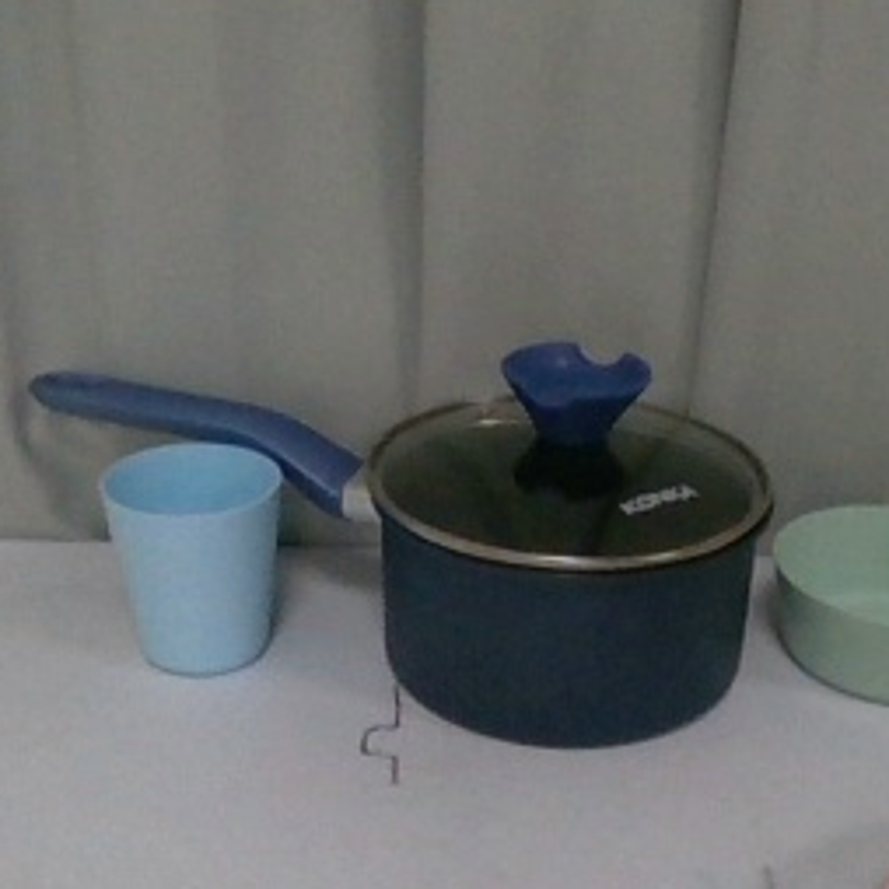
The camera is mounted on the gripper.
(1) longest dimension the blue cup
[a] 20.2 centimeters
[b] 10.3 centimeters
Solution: [b] 10.3 centimeters
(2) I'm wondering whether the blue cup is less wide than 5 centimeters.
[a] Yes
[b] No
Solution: [b] No
